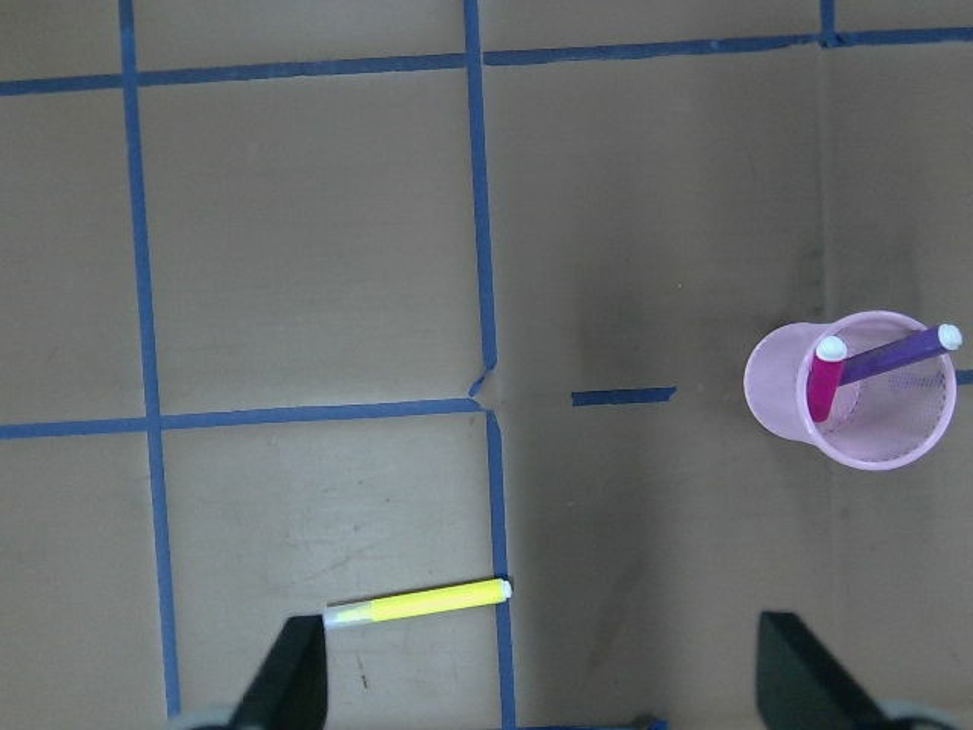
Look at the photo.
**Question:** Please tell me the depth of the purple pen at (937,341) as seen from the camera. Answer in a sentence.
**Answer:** I'd estimate 37.7 cm.

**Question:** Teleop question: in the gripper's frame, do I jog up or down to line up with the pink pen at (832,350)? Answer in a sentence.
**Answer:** In the end effector's frame, the vertical direction toward the pink pen at (832,350) is up.

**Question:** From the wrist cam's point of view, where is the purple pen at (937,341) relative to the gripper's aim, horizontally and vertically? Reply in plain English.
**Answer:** 22.7 cm right and 4.9 cm up in the end effector's frame.

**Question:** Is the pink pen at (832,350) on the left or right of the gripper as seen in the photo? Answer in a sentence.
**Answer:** It's right for the pink pen at (832,350).

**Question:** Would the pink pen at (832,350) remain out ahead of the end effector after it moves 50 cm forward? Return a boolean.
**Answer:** False

